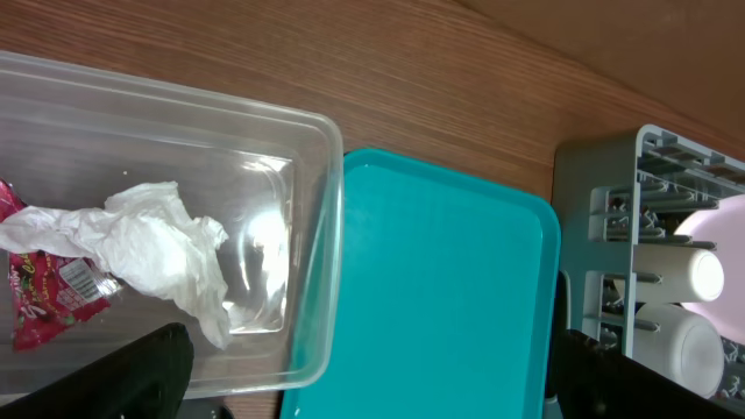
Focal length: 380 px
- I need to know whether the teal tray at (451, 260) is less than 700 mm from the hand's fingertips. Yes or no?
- Yes
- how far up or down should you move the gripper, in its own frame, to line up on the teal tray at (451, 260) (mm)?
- 160 mm down
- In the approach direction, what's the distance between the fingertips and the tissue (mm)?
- ~152 mm
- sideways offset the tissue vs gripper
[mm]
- 159 mm left
